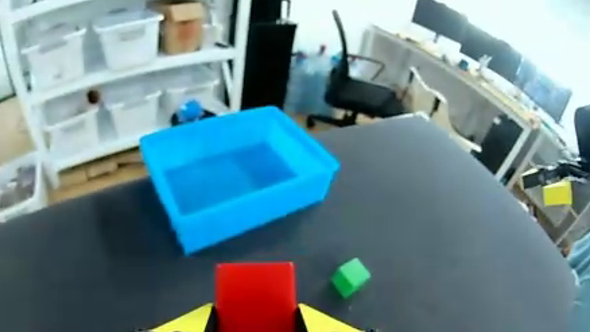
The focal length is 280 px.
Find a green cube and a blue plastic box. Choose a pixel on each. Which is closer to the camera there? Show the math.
Green cube: pixel (353, 274), depth ≈ 30.4 cm
Blue plastic box: pixel (231, 173), depth ≈ 43.6 cm
Compare the depths: 30.4 < 43.6
Answer: green cube
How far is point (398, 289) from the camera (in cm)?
32.6
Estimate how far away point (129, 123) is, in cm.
135.0
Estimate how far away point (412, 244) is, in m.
0.381
